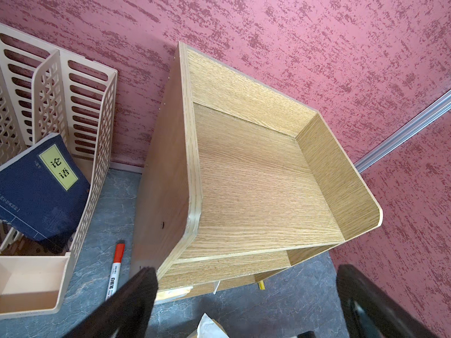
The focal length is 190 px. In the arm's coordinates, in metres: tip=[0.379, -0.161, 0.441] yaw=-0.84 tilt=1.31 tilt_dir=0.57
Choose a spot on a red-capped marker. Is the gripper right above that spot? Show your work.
Red-capped marker: pixel (120, 247)
Spot straight below the gripper: (180, 315)
Gap right in the picture ≈ -0.081 m
Gap up in the picture ≈ 0.153 m
Picture right, in the arm's axes = (cos(yaw), sin(yaw)) = (cos(-0.84), sin(-0.84)) = (0.667, -0.745)
Picture up, in the arm's axes = (-sin(yaw), cos(yaw)) = (0.745, 0.667)
Move = gap right × picture right + gap up × picture up = -0.081 × (0.667, -0.745) + 0.153 × (0.745, 0.667) = (0.060, 0.162) m
Goal = tip + move = (0.379, -0.161) + (0.060, 0.162) = (0.439, 0.001) m
Length of the move = √(0.060² + 0.162²) = 0.173 m
Lined up (within 0.02 m)? 0.173 ≥ 0.02, so no
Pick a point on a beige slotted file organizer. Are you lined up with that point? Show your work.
Beige slotted file organizer: pixel (45, 90)
Spot straight below the gripper: (180, 315)
Gap right in the picture ≈ -0.263 m
Gap up in the picture ≈ 0.267 m
Picture right, in the arm's axes = (cos(yaw), sin(yaw)) = (cos(-0.84), sin(-0.84)) = (0.667, -0.745)
Picture up, in the arm's axes = (-sin(yaw), cos(yaw)) = (0.745, 0.667)
Move = gap right × picture right + gap up × picture up = -0.263 × (0.667, -0.745) + 0.267 × (0.745, 0.667) = (0.023, 0.374) m
Goal = tip + move = (0.379, -0.161) + (0.023, 0.374) = (0.402, 0.213) m
Length of the move = √(0.023² + 0.374²) = 0.375 m
Lined up (within 0.02 m)? 0.375 ≥ 0.02, so no
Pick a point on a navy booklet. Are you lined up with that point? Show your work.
Navy booklet: pixel (34, 193)
Spot straight below the gripper: (180, 315)
Gap right in the picture ≈ -0.230 m
Gap up in the picture ≈ 0.166 m
Picture right, in the arm's axes = (cos(yaw), sin(yaw)) = (cos(-0.84), sin(-0.84)) = (0.667, -0.745)
Picture up, in the arm's axes = (-sin(yaw), cos(yaw)) = (0.745, 0.667)
Move = gap right × picture right + gap up × picture up = -0.230 × (0.667, -0.745) + 0.166 × (0.745, 0.667) = (-0.030, 0.282) m
Goal = tip + move = (0.379, -0.161) + (-0.030, 0.282) = (0.349, 0.121) m
Length of the move = √((-0.030)² + 0.282²) = 0.284 m
Lined up (within 0.02 m)? 0.284 ≥ 0.02, so no
